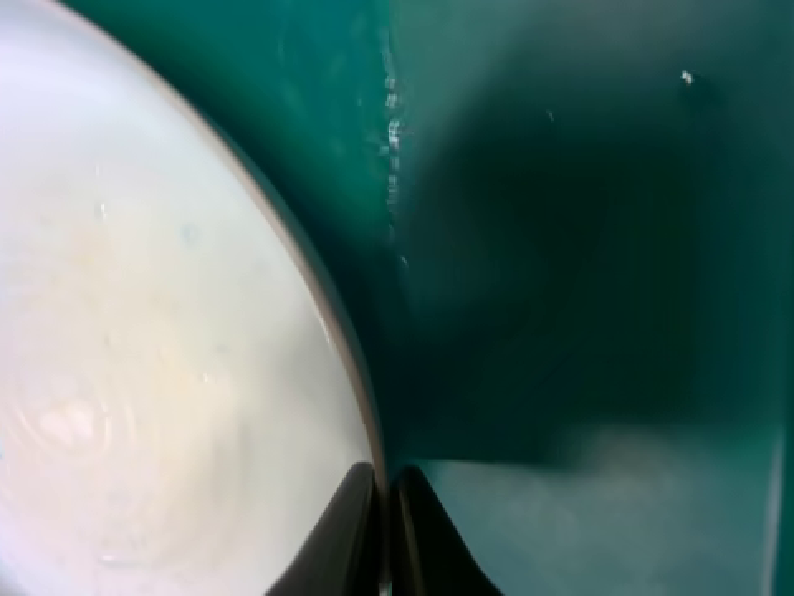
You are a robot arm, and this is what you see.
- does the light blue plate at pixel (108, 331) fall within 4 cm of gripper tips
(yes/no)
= No.
